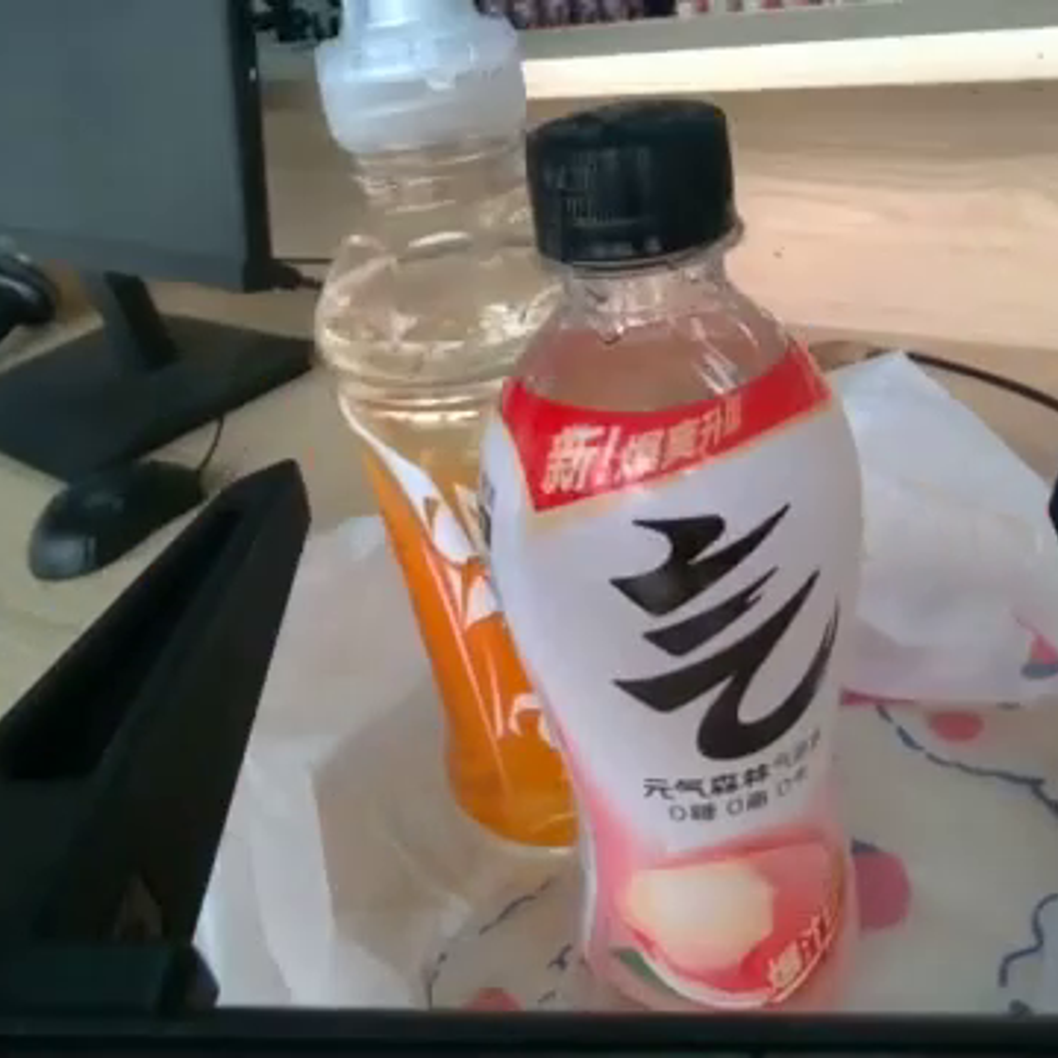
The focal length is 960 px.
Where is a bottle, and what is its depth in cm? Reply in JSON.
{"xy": [668, 445], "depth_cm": 12.3}
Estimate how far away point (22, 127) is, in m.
0.541
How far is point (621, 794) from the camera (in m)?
0.162
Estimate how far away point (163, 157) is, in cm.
46.7
